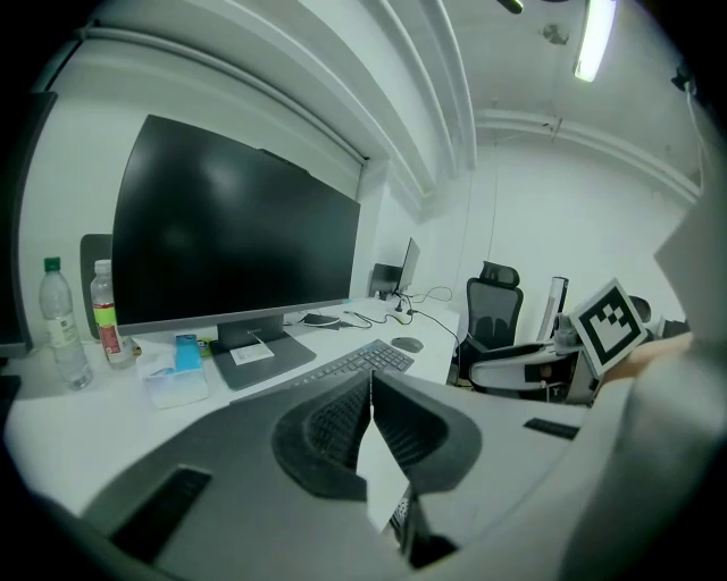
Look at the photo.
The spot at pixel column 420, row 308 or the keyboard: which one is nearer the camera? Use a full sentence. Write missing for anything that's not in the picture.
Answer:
Checking the spot at pixel column 420, row 308 against the keyboard, the one with less depth is the keyboard.
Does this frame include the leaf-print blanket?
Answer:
Nope.
